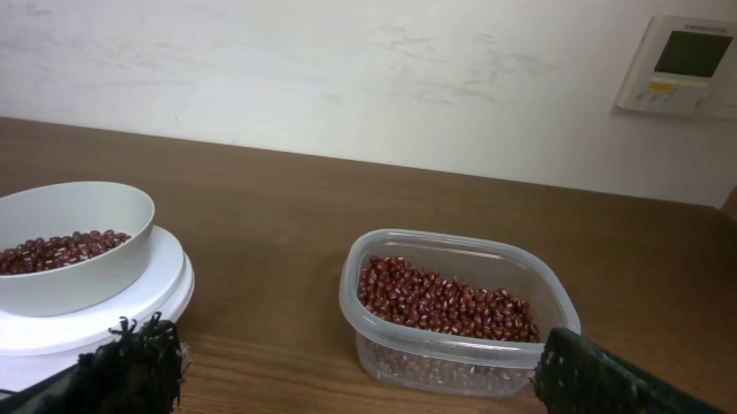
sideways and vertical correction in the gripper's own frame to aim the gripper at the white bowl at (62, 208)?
left 25.2 cm, down 5.7 cm
